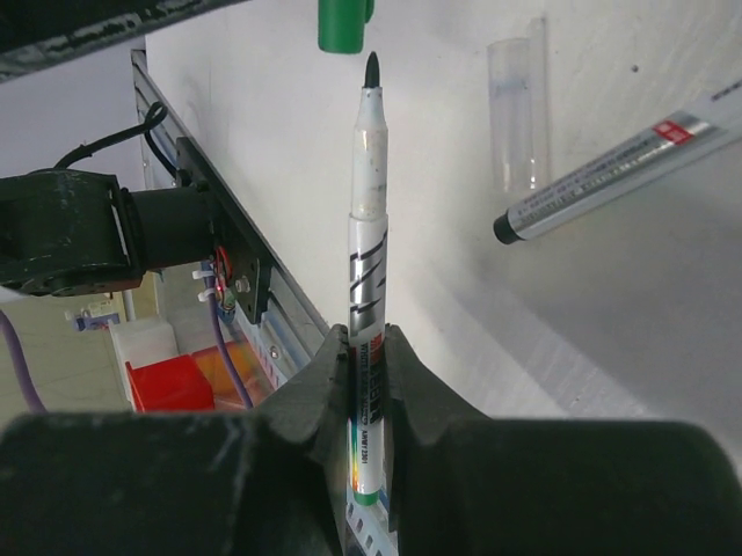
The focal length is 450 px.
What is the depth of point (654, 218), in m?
0.10
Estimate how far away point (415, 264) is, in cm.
17.8
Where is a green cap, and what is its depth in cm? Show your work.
Pixel: (343, 17)
Edges: (319, 25), (363, 27)
Apparent size = √((363 - 319)² + (27 - 25)²) = 44 px
Actual size ≈ 1.0 cm
Depth = focal length · actual size / apparent size = 450 · 1.0 / 44 = 10.2 cm
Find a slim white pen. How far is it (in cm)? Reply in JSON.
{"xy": [366, 231], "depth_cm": 10.9}
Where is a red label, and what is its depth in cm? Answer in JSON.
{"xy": [668, 130], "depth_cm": 9.0}
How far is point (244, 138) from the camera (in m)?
0.30
